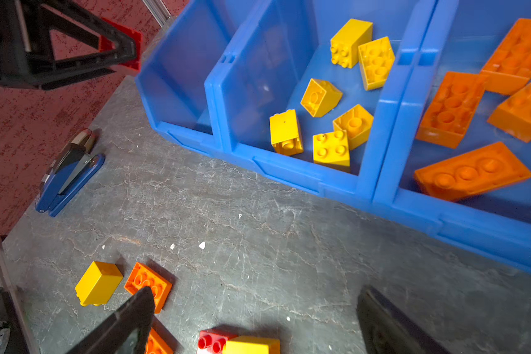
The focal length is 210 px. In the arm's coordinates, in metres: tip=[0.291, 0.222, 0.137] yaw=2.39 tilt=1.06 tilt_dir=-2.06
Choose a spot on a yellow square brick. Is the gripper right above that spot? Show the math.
Yellow square brick: pixel (285, 133)
Where the gripper would land: (306, 305)
Offset right in the picture ≈ 0.007 m (measured in the arm's xy plane; from this camera angle, the point appears left of the landing spot)
Offset up in the picture ≈ 0.160 m
Picture right, in the arm's axes = (cos(yaw), sin(yaw)) = (cos(2.39), sin(2.39)) = (-0.731, 0.683)
Picture up, in the arm's axes = (-sin(yaw), cos(yaw)) = (-0.683, -0.731)
Move = offset right × picture right + offset up × picture up = 0.007 × (-0.731, 0.683) + 0.160 × (-0.683, -0.731) = (-0.114, -0.112) m
Goal = tip + move = (0.291, 0.222) + (-0.114, -0.112) = (0.177, 0.110) m
Length of the move = √((-0.114)² + (-0.112)²) = 0.160 m
Lined up (within 0.02 m)? 0.160 ≥ 0.02, so no
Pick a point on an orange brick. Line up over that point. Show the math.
Orange brick: pixel (478, 172)
Where the gripper would land: (306, 305)
Offset right in the picture ≈ 0.152 m
Offset up in the picture ≈ 0.085 m
Picture right, in the arm's axes = (cos(yaw), sin(yaw)) = (cos(2.39), sin(2.39)) = (-0.731, 0.683)
Picture up, in the arm's axes = (-sin(yaw), cos(yaw)) = (-0.683, -0.731)
Move = offset right × picture right + offset up × picture up = 0.152 × (-0.731, 0.683) + 0.085 × (-0.683, -0.731) = (-0.169, 0.042) m
Goal = tip + move = (0.291, 0.222) + (-0.169, 0.042) = (0.122, 0.264) m
Length of the move = √((-0.169)² + 0.042²) = 0.174 m
Already lined up (within 0.02 m)? 0.174 ≥ 0.02, so no
